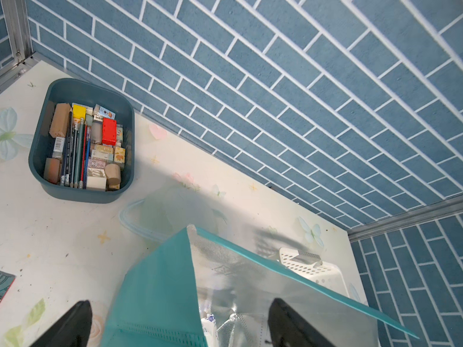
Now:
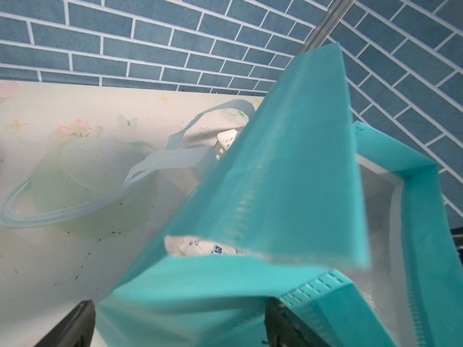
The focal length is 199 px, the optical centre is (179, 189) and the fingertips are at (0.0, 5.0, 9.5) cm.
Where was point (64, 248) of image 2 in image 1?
[140, 257]
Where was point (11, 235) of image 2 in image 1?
[119, 229]
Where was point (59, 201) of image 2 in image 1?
[152, 224]
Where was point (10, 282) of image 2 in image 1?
[106, 258]
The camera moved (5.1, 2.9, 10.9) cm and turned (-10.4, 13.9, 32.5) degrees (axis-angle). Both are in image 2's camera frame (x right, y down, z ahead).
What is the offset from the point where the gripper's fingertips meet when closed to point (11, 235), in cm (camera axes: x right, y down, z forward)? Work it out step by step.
Match in image 1: (119, 229)
Lens distortion: small
With the camera's turn undone = (119, 229) rotated by (10.4, -13.9, -32.5) degrees = (91, 237)
Disparity in x = 91 - 11 = 80 px
Pixels from centre = 91 - 179 = -88 px
Depth = (focal length * move right - pixels from centre * move ahead) / disparity = (199 * 5.1 - (-88) * 10.9) / 80 = (1014.9 - (-959.2)) / 80 = 1974.1 / 80 = 24.7 cm
Right of the camera: about -20.9 cm
Down from the camera: about 5.2 cm
Offset = (right, down, depth) - fingertips = (-20.9, 5.2, 24.7) - (0.0, 5.0, 9.5) = (-20.9, 0.2, 15.2) cm
If I closed now, would that point be between the fingertips? no
